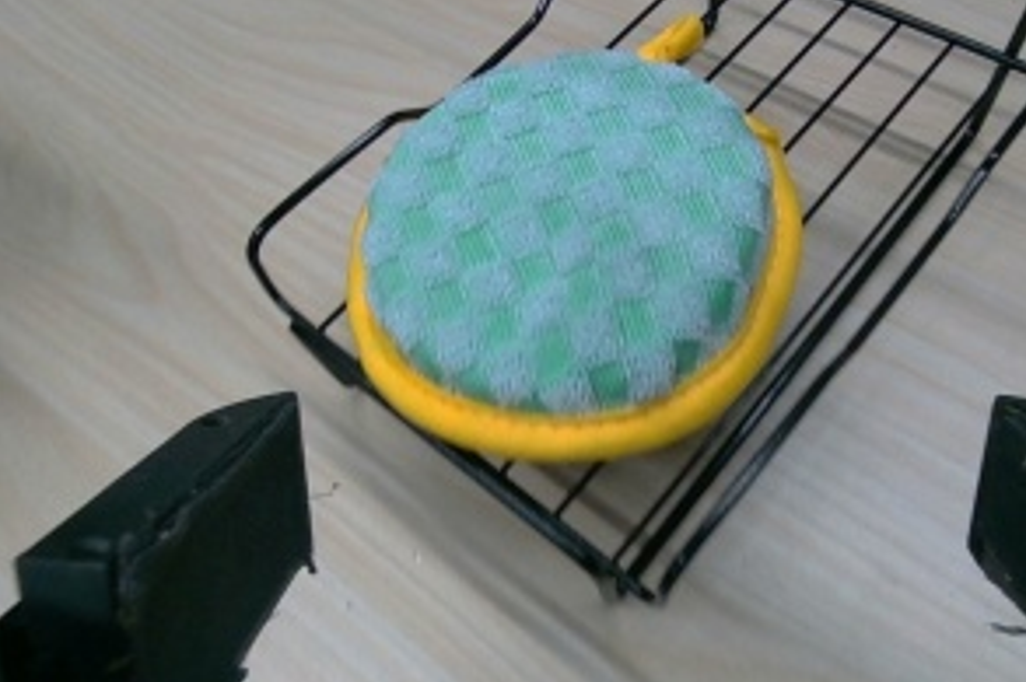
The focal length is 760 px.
> What's the actual width across the round pot holder at (579, 229)? I need it in millimetres.
117 mm
> Give the depth of the round pot holder at (579, 229) relative to the camera. I need it in millimetres.
178 mm
